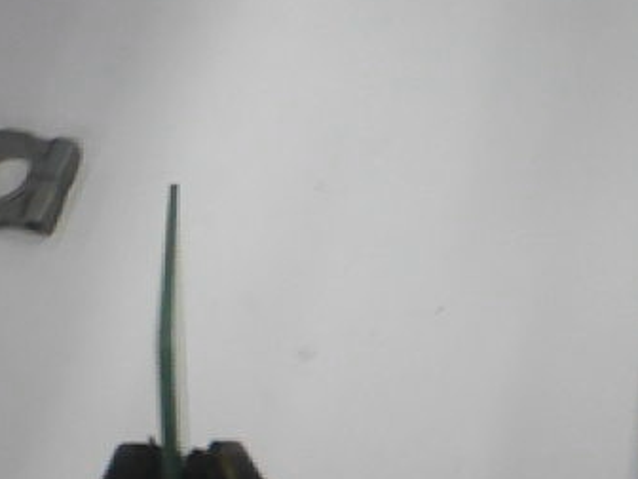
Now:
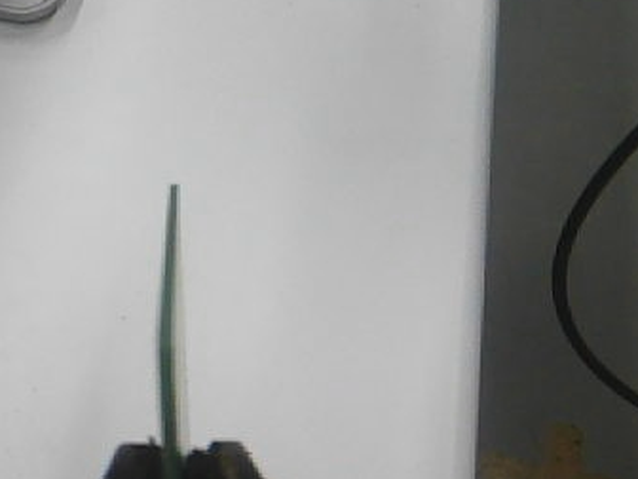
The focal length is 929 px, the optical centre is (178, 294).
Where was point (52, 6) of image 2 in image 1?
out of view
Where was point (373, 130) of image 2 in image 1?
[577, 9]
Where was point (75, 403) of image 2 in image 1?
[277, 267]
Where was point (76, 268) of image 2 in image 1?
[277, 145]
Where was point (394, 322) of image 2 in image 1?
[595, 197]
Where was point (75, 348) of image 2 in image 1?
[277, 217]
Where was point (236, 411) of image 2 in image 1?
[433, 277]
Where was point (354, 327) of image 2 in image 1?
[553, 202]
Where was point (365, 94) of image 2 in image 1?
out of view
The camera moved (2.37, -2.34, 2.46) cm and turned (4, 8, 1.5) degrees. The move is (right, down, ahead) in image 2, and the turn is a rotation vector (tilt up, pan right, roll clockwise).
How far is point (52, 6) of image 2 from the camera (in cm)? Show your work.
In image 1: out of view, so can't triangulate
Depth ≈ 40.0 cm
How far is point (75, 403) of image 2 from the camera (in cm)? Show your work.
In image 1: (277, 267)
Lens distortion: small
Without the rotation = (277, 267) rotated by (-4, -8, -1.5) degrees = (147, 331)
Shift in x = 147 − 75 = 72 px
Pixels from centre = 147 − 178 = -31 px
Depth = (focal length × move right − pixels from centre × move ahead) ÷ shift = (929 × 2.37 − (-31) × 2.46) ÷ 72 = (2201.73 − (-76.26)) ÷ 72 = 2277.99 ÷ 72 = 31.6 cm
